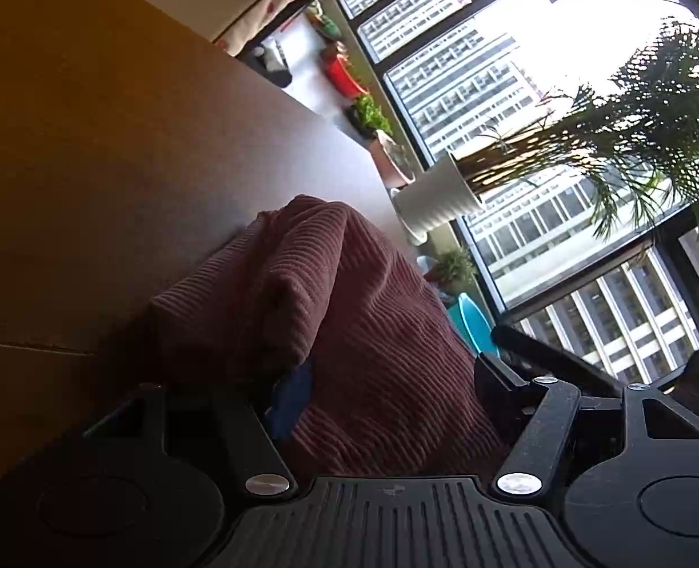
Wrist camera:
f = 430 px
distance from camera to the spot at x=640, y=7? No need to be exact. Around 163 cm.
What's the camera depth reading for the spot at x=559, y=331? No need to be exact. Around 200 cm.
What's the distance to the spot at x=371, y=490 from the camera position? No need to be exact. Around 6 cm.
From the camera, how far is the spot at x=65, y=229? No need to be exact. Around 13 cm.
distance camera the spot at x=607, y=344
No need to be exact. Around 185 cm.
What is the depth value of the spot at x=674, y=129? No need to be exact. Around 144 cm.
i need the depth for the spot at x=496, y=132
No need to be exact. Around 231 cm.
